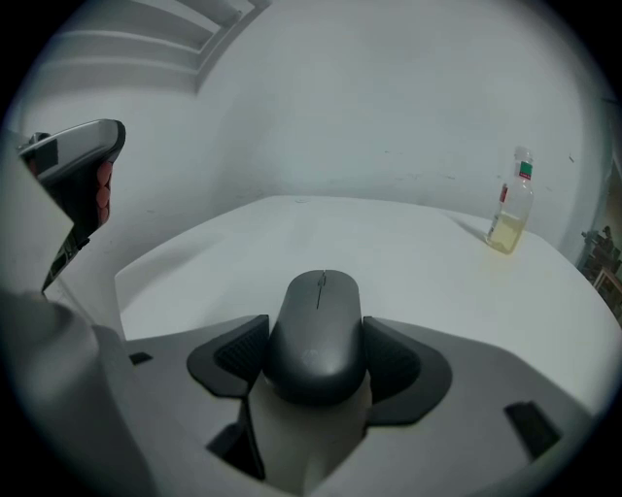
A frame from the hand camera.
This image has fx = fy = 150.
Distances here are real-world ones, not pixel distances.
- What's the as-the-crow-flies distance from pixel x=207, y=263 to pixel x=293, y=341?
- 20.5 centimeters.
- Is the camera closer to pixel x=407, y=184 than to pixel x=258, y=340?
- No.
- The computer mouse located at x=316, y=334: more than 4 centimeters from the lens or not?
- Yes.
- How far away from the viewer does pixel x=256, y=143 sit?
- 58.1 centimeters.
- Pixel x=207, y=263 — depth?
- 20.3 centimeters.
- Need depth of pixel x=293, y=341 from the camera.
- 7.3 centimeters.
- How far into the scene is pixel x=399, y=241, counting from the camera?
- 23.0 centimeters.
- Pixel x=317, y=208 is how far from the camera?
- 41.0 centimeters.
